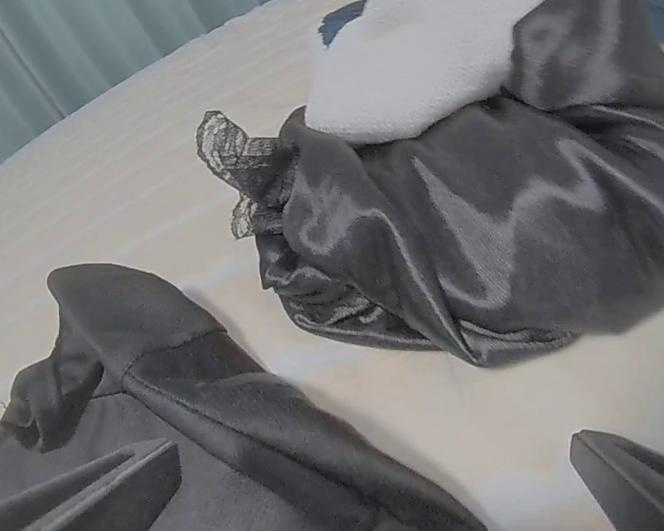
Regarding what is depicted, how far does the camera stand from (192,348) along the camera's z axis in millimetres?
158

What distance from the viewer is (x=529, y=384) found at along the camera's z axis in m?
0.121

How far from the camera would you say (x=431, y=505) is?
10.0 centimetres

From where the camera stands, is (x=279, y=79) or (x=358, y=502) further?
(x=279, y=79)

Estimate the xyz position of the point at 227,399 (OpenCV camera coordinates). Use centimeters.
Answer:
(-3.3, 4.2, 13.0)

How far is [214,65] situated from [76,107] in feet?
3.421

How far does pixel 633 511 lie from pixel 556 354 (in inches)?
2.45

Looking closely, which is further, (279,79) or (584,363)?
(279,79)

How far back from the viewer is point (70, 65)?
122.6 centimetres

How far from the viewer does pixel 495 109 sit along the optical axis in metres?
0.142

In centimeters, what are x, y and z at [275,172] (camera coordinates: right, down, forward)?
(-2.3, -3.8, 17.4)

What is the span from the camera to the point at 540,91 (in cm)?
12.2

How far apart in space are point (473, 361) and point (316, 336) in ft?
0.216

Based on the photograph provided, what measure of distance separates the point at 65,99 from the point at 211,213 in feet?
4.708

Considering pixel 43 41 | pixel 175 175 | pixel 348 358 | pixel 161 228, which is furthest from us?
pixel 43 41

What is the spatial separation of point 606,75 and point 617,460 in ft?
0.346

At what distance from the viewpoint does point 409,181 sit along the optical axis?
0.147 m

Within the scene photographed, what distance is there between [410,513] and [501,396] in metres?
0.045

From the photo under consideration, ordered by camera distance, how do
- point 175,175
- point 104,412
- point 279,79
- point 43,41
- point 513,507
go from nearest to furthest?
point 513,507, point 104,412, point 175,175, point 279,79, point 43,41

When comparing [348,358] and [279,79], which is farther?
[279,79]

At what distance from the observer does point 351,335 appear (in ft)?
0.512

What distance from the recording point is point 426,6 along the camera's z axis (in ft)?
0.495

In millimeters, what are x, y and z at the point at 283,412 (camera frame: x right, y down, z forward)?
(-15, 44, 124)
